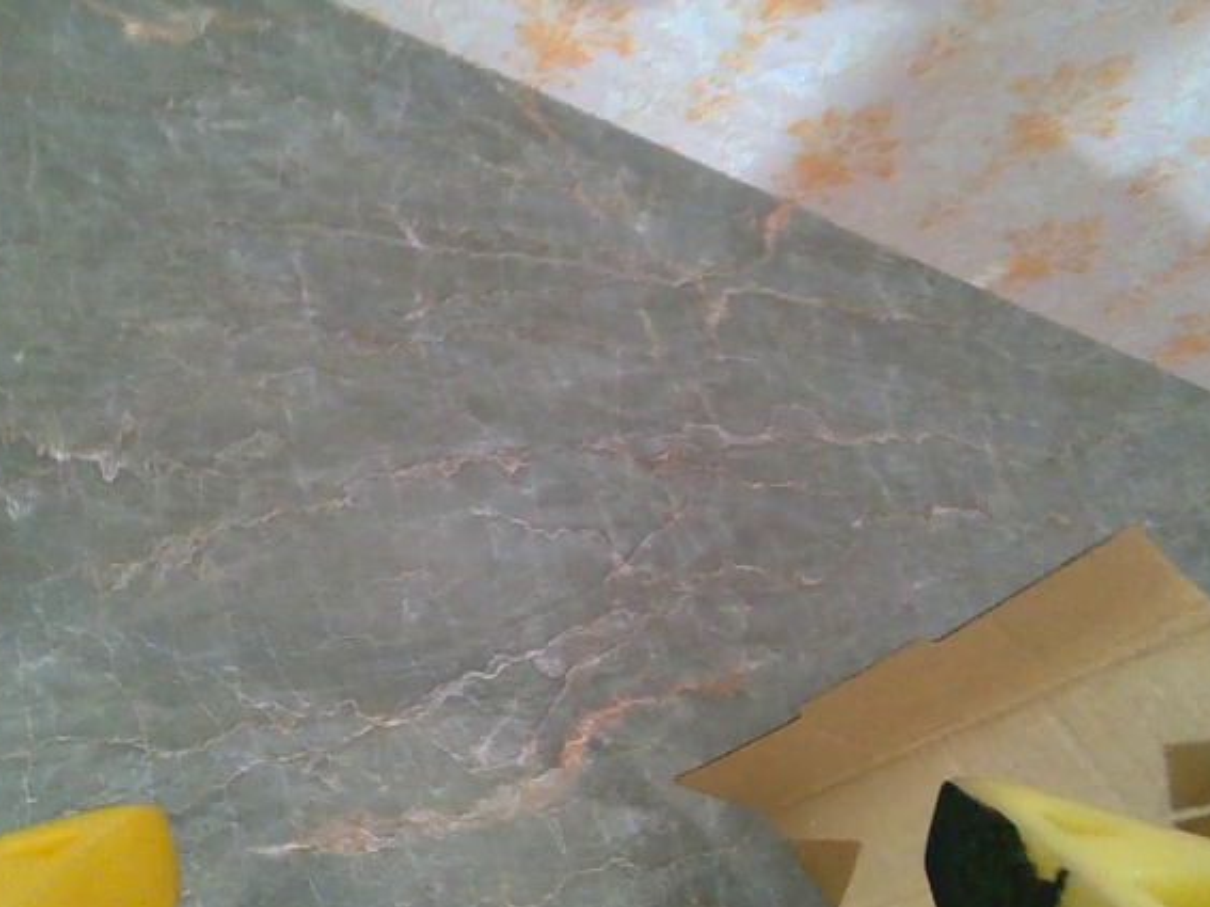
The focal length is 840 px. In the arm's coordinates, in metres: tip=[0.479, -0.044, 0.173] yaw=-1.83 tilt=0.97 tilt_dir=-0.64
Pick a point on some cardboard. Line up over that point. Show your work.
Cardboard: pixel (1087, 688)
Spot straight below the gripper: (281, 862)
Error right in the image ≈ 0.158 m
Error up in the image ≈ 0.036 m
Image right, in the arm's axes = (cos(yaw), sin(yaw)) = (cos(-1.83), sin(-1.83)) = (-0.256, -0.967)
Image up, in the arm's axes = (-sin(yaw), cos(yaw)) = (0.967, -0.256)
Move = error right × image right + error up × image up = 0.158 × (-0.256, -0.967) + 0.036 × (0.967, -0.256) = (-0.006, -0.162) m
Target = tip + move = (0.479, -0.044) + (-0.006, -0.162) = (0.473, -0.206) m
Length of the move = √((-0.006)² + (-0.162)²) = 0.162 m
Lined up already (within 0.02 m)? 0.162 ≥ 0.02, so no
